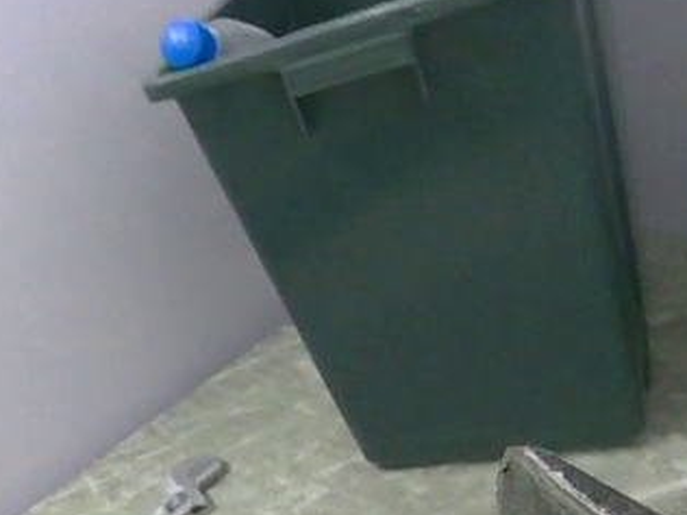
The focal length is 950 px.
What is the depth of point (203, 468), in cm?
80.6
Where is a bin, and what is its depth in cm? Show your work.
Pixel: (403, 129)
Edges: (220, 182), (616, 146)
Size in pixels = √((616 − 220)² + (182 − 146)²) = 398 px
True size ≈ 23.5 cm
Depth = focal length × true size / size in pixels = 950 × 23.5 / 398 = 56.1 cm
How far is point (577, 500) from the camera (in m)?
0.114
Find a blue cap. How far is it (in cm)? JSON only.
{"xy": [190, 46], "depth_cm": 55.0}
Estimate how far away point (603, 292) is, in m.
0.575
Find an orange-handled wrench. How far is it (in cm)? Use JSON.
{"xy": [196, 472], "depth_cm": 80.5}
